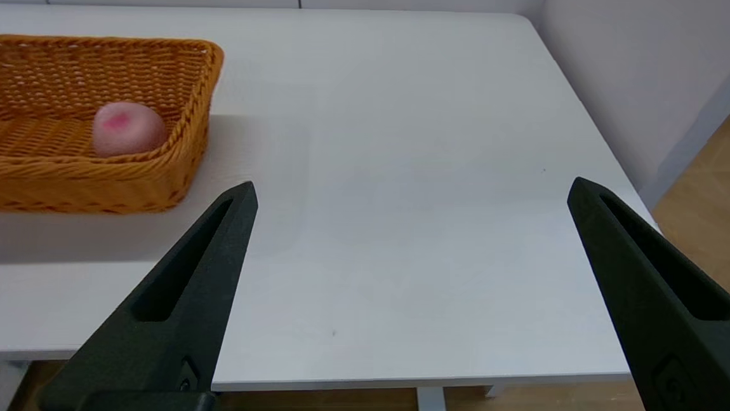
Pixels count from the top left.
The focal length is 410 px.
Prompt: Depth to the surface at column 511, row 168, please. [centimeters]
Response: 41.0 cm

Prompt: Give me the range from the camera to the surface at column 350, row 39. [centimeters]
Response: 59.5 cm

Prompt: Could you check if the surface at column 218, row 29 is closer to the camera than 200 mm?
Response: no

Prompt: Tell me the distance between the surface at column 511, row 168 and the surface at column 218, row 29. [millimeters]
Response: 469 mm

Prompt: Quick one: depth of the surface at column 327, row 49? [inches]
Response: 22.5 in

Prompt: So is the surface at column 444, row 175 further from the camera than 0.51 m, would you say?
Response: no

